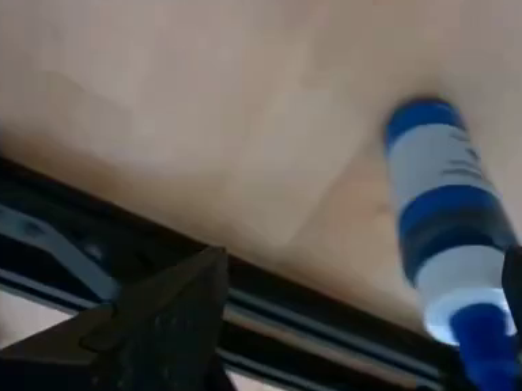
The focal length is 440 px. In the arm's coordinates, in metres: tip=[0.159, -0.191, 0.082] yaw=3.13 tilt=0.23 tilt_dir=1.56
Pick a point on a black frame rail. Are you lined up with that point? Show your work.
Black frame rail: at (61, 234)
Where the gripper would land: (335, 115)
Error right in the picture ≈ -0.127 m
Error up in the picture ≈ -0.052 m
Picture right, in the arm's axes = (cos(yaw), sin(yaw)) = (cos(3.13), sin(3.13)) = (-1.000, 0.012)
Picture up, in the arm's axes = (-sin(yaw), cos(yaw)) = (-0.012, -1.000)
Move = error right × picture right + error up × picture up = -0.127 × (-1.000, 0.012) + (-0.052) × (-0.012, -1.000) = (0.128, 0.050) m
New position = tip + move = (0.159, -0.191) + (0.128, 0.050) = (0.287, -0.141) m
Length of the move = √(0.128² + 0.050²) = 0.137 m
Lined up (within 0.02 m)? 0.137 ≥ 0.02, so no
